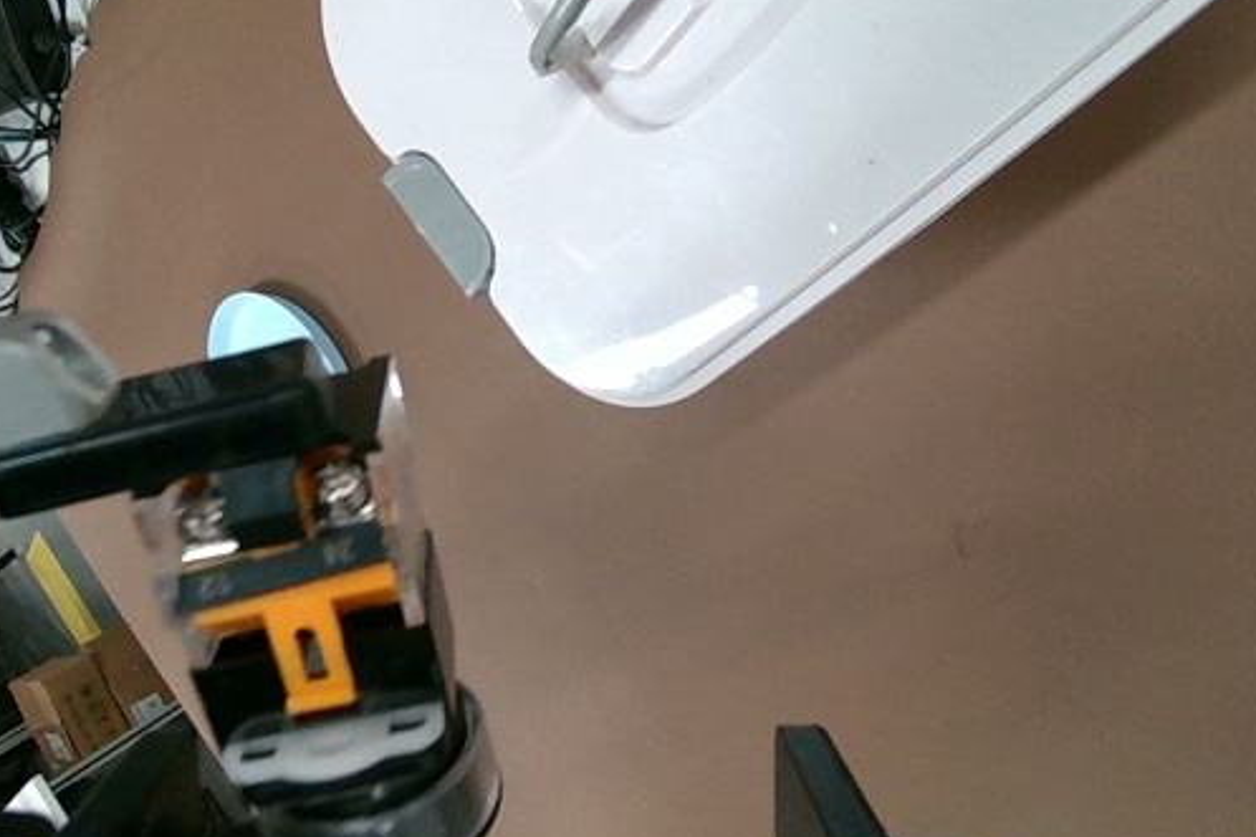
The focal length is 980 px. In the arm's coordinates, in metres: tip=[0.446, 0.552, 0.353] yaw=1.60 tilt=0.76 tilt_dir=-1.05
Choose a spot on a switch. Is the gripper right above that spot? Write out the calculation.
Switch: pixel (307, 565)
Spot straight below the gripper: (487, 747)
Offset right in the picture ~ -0.013 m
Offset up in the picture ~ 0.044 m
Picture right, in the arm's axes = (cos(yaw), sin(yaw)) = (cos(1.60), sin(1.60)) = (-0.029, 1.000)
Picture up, in the arm's axes = (-sin(yaw), cos(yaw)) = (-1.000, -0.029)
Move = offset right * picture right + offset up * picture up = -0.013 * (-0.029, 1.000) + 0.044 * (-1.000, -0.029) = (-0.044, -0.014) m
Target = tip + move = (0.446, 0.552) + (-0.044, -0.014) = (0.402, 0.538) m
Distance to move = sqrt((-0.044)**2 + (-0.014)**2) = 0.046 m
Lined up (within 0.02 m)? 0.046 >= 0.02, so no
